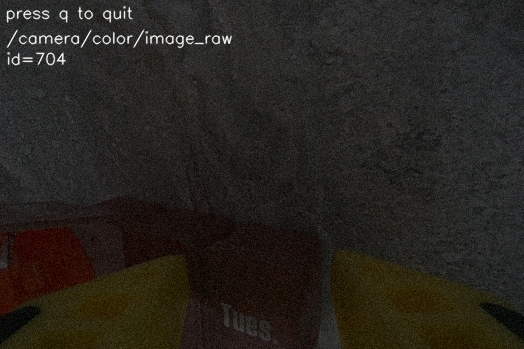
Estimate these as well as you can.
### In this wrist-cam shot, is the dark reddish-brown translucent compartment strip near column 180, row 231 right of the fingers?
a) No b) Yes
a

